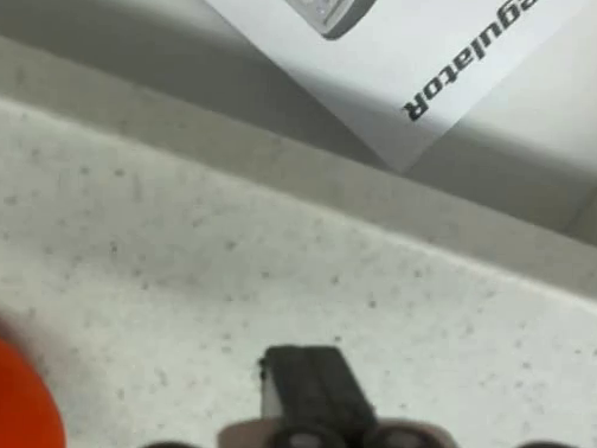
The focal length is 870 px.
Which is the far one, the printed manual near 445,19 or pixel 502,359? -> The printed manual near 445,19
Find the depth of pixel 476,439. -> 249 millimeters
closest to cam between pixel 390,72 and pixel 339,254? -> Pixel 339,254
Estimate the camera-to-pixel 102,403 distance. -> 240 millimeters
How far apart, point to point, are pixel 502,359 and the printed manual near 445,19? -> 154 millimeters
